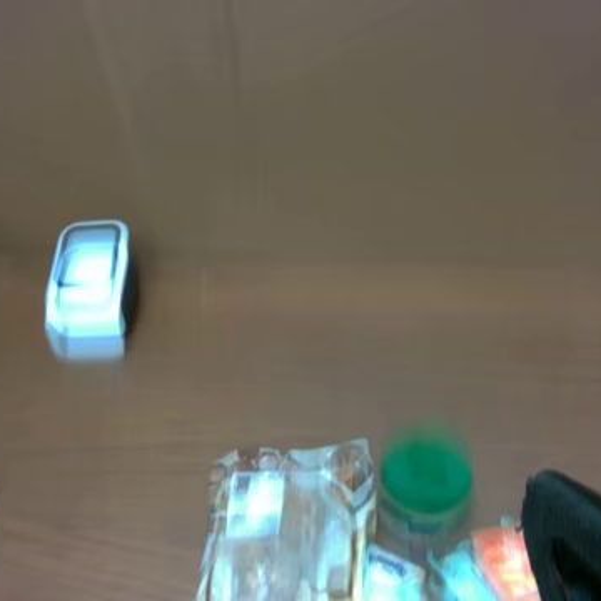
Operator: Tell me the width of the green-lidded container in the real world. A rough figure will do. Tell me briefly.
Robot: The true width of the green-lidded container is 63 millimeters.
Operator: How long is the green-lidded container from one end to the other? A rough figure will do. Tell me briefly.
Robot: A ruler laid along the green-lidded container would read about 96 millimeters.
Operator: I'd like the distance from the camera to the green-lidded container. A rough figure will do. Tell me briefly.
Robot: The z-distance from the camera to the green-lidded container is 388 millimeters.
